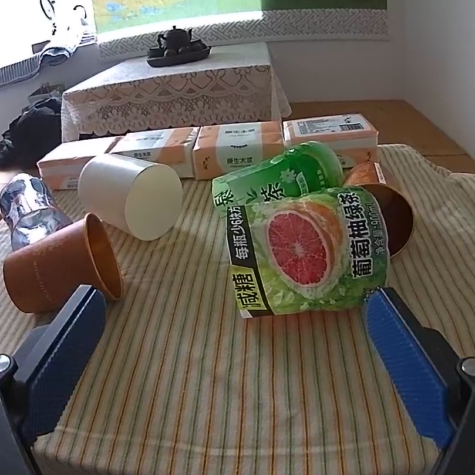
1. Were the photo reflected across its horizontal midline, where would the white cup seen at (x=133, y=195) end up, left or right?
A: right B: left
B
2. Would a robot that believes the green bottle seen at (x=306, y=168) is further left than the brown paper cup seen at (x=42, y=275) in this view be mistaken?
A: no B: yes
B
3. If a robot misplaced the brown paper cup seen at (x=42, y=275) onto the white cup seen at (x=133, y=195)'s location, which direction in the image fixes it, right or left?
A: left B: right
A
